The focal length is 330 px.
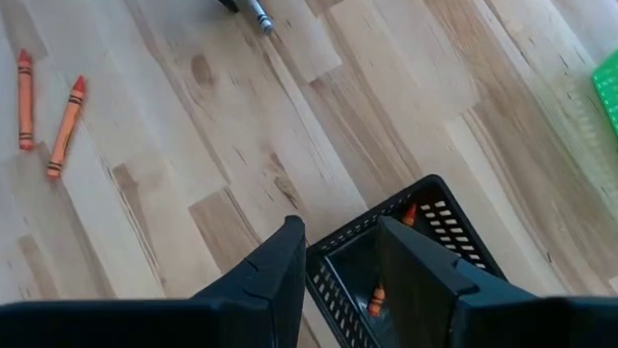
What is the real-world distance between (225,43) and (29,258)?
0.254m

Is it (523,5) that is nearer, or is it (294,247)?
(294,247)

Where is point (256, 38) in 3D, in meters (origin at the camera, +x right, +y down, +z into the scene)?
(-0.046, -0.120, 0.292)

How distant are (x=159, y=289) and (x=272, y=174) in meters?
0.135

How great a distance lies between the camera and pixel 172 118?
290 millimetres

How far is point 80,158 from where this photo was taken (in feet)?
0.961

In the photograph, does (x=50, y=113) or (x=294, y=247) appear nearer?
(x=294, y=247)

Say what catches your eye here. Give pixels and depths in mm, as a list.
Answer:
- black bin [353, 267]: 265 mm

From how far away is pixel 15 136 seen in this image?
300mm

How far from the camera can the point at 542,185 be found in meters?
0.261

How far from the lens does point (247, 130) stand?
28.4 centimetres

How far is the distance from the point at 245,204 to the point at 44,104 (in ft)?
0.682

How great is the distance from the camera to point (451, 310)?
0.060 m

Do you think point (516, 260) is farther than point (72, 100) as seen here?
No

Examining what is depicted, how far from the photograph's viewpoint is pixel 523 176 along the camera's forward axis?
263 millimetres

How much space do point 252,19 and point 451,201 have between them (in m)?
0.226

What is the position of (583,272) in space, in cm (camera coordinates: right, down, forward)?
(21.5, 7.7, 25.2)

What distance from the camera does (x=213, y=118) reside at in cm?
28.8
